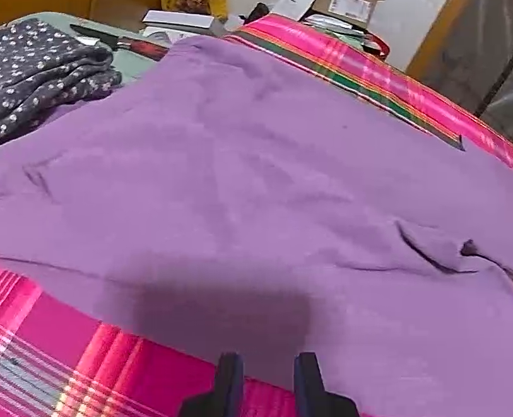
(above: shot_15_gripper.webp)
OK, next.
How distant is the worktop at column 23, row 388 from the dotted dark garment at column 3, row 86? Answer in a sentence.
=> It comes to 328 millimetres.
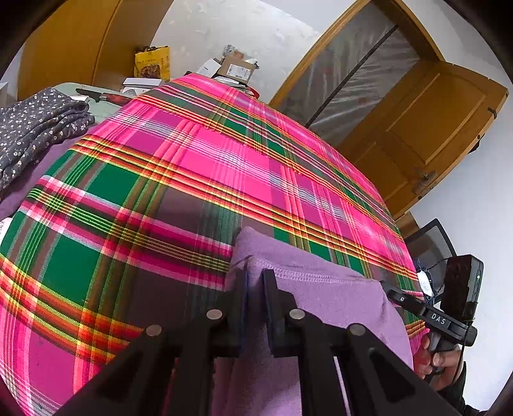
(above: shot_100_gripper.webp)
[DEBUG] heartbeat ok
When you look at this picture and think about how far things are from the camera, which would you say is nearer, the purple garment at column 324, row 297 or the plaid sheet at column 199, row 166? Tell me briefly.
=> The purple garment, by the look of it.
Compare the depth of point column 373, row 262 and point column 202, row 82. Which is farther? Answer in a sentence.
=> Point column 202, row 82 is further away.
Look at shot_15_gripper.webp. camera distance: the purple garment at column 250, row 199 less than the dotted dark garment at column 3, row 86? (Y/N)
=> Y.
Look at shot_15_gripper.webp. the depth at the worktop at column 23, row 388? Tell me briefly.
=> Somewhere near 131 millimetres.
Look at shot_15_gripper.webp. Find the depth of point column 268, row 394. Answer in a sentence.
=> It's 167 millimetres away.
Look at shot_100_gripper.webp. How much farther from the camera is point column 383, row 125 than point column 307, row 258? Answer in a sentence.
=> It's 1035 millimetres farther away.
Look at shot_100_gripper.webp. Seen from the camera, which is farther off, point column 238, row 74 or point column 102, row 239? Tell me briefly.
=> Point column 238, row 74.
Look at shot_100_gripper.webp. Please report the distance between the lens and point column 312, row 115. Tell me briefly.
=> 1481 millimetres or so.
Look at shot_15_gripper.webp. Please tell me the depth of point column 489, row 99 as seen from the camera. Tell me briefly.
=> Roughly 1538 millimetres.
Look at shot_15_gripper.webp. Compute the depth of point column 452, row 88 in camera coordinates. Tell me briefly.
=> About 1570 millimetres.
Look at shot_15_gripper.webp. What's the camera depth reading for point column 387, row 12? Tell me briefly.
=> Around 1230 millimetres.
